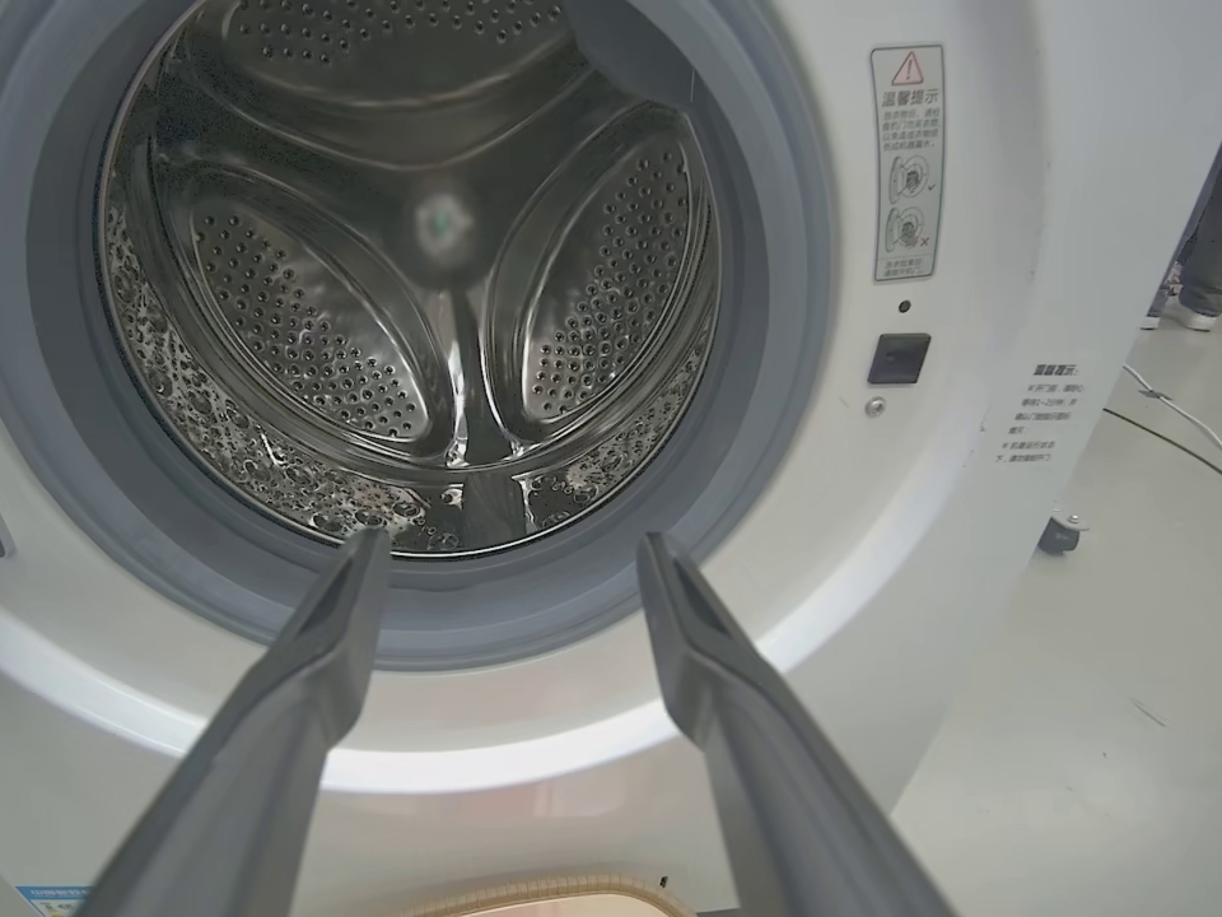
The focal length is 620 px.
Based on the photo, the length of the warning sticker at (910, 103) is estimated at 7.6 cm.
